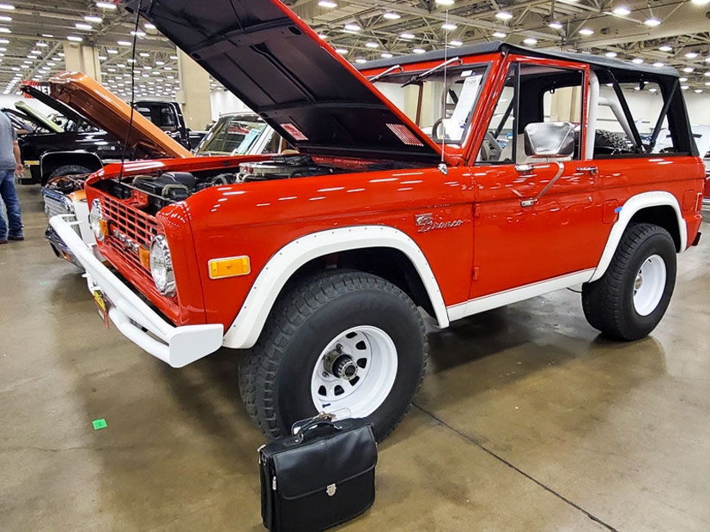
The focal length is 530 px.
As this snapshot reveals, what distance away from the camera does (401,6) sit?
1422 cm

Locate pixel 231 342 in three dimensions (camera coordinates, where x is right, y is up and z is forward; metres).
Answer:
(-0.47, -0.29, 2.03)

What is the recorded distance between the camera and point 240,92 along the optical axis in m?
3.35

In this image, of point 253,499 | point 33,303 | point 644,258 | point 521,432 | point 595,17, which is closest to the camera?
point 253,499

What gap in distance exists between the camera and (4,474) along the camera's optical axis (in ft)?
7.68

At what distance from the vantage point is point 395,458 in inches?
94.4

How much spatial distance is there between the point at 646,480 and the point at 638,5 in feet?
56.2

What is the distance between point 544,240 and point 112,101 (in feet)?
13.2

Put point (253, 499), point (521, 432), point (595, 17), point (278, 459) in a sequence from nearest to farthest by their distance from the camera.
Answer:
point (278, 459) → point (253, 499) → point (521, 432) → point (595, 17)

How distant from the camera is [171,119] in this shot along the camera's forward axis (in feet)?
32.8

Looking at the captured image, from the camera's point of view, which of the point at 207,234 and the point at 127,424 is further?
the point at 127,424

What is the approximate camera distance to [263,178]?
8.89ft

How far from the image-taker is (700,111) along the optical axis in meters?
39.4

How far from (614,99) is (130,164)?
122 inches

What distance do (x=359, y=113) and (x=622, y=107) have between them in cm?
192

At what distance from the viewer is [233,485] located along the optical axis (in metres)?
2.24

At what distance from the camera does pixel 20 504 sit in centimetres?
215

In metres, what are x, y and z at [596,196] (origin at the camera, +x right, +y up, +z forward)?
(1.39, 0.40, 3.00)

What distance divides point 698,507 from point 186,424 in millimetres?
2329

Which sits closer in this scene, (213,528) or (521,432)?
(213,528)

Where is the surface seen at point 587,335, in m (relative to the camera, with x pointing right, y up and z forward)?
(1.72, -0.52, 3.83)

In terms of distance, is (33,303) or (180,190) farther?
(33,303)

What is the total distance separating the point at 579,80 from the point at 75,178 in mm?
4725
